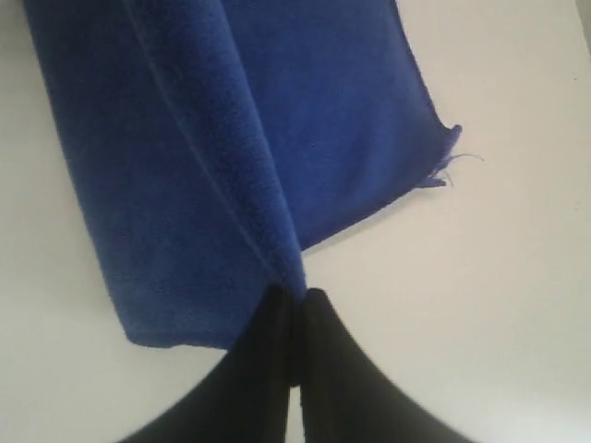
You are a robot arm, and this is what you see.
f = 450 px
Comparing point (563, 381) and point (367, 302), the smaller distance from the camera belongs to point (367, 302).
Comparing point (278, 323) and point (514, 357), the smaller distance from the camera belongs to point (278, 323).
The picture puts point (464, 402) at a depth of 29.2 cm.
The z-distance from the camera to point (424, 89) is 31.7 cm.
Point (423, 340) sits 28.3 cm from the camera.
